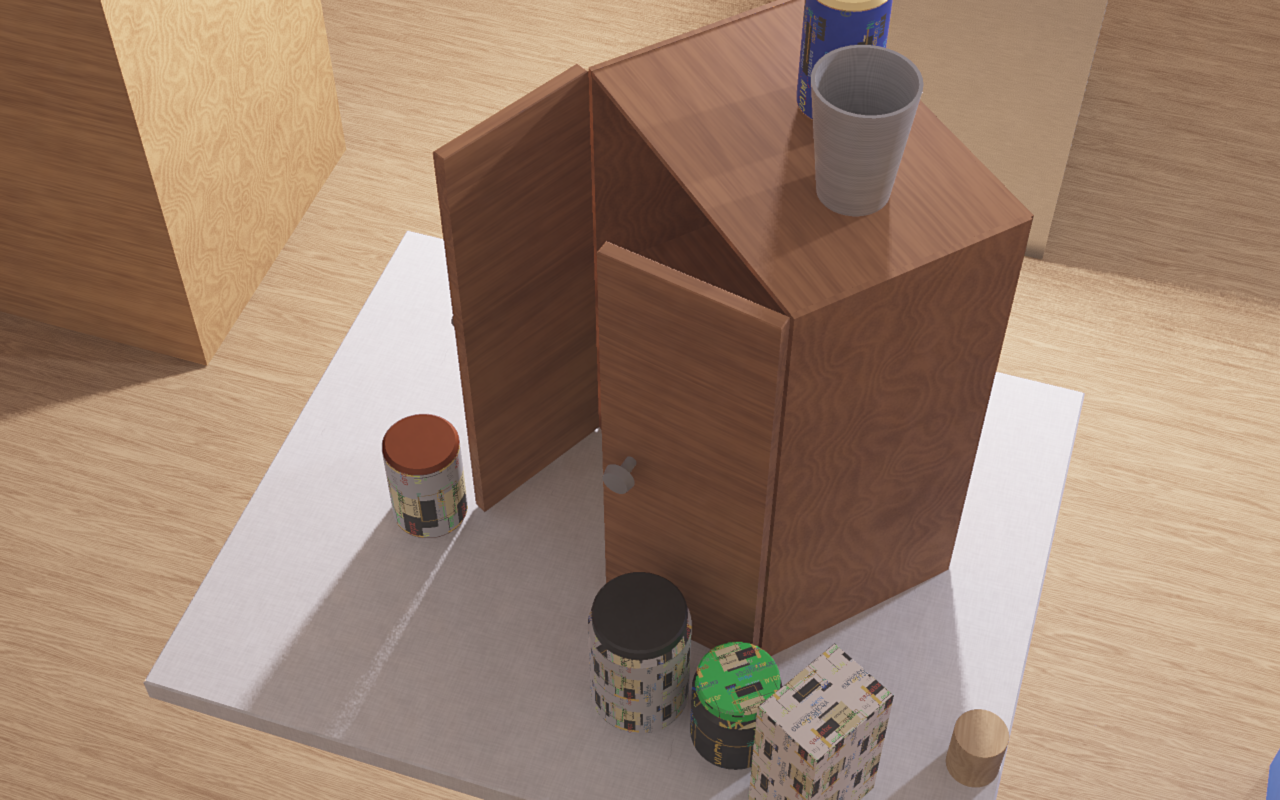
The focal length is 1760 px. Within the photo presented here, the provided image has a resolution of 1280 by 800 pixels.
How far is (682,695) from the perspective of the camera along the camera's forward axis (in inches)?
61.54

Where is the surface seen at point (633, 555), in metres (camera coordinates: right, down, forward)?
(-0.006, 0.141, 1.588)

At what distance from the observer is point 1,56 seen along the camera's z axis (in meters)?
2.29

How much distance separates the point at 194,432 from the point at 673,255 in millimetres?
1206

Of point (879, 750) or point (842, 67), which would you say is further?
point (879, 750)

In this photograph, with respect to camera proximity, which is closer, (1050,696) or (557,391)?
(557,391)

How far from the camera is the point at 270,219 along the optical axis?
9.080 ft

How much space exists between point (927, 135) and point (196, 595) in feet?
2.67

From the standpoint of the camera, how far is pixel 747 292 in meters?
1.60

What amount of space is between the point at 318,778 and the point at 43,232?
91.4cm

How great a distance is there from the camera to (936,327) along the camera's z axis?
4.495 feet

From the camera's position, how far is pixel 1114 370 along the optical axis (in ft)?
8.78

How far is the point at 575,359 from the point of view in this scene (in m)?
1.69

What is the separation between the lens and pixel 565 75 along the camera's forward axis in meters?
1.44

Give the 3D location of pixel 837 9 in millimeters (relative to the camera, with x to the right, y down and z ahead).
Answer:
(147, -290, 1304)

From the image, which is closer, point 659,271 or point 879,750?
point 659,271

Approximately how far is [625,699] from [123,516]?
1216 millimetres
